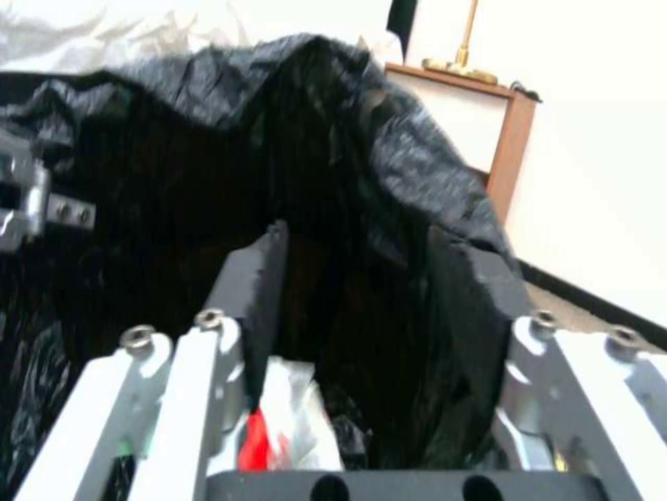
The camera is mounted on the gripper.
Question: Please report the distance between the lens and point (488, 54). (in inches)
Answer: About 46.4 in

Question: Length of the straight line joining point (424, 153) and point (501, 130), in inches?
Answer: About 32.7 in

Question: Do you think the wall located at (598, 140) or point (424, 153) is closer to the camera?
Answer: Point (424, 153)

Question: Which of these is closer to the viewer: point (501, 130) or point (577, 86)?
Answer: Point (501, 130)

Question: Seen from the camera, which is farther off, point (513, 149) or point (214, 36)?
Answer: Point (513, 149)

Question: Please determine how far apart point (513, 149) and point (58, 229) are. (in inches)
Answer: About 42.8 in

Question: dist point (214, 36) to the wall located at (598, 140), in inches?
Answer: About 43.4 in

